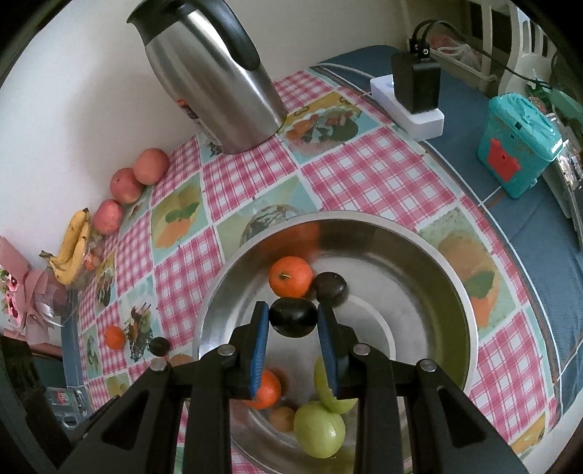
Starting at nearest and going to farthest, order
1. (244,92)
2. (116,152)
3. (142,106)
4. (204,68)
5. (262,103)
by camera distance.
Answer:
(204,68)
(244,92)
(262,103)
(142,106)
(116,152)

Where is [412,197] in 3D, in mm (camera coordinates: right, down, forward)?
(115, -50, 184)

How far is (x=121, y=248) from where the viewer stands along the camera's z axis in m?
0.34

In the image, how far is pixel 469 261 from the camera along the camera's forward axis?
0.15 m

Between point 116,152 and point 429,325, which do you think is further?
point 116,152

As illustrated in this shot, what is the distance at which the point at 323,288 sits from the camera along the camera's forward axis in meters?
0.17

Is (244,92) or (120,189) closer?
(244,92)

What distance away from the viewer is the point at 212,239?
254 millimetres

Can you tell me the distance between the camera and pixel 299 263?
178mm

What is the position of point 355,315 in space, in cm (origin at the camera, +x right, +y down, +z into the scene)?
(5.3, 5.3, 17.2)

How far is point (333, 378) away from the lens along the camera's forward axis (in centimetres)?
6.9

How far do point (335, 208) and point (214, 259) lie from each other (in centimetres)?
14.2

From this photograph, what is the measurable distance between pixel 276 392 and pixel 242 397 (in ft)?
0.36

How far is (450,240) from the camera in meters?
0.16

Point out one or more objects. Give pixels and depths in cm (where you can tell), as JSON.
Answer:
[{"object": "charger", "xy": [412, 98], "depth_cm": 16.2}, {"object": "teal box", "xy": [517, 144]}, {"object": "dark plum", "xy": [293, 315], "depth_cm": 11.5}, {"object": "small brown fruit", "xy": [280, 418], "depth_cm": 14.4}]

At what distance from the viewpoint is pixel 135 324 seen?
0.27 meters

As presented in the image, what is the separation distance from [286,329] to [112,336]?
0.31 m

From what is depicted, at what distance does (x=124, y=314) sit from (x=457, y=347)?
42.9 centimetres
